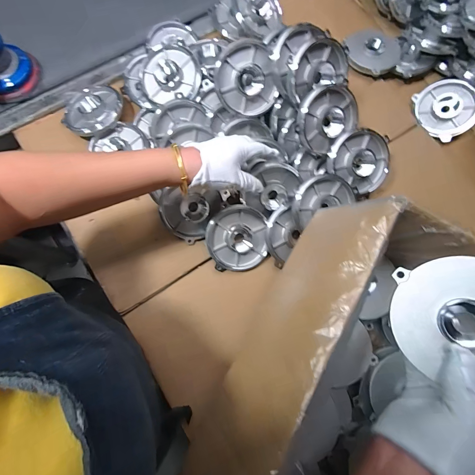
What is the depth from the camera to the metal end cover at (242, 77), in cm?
47.4
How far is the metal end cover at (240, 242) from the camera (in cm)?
48.6
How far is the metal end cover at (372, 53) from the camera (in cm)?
59.7
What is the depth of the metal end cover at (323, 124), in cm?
47.0
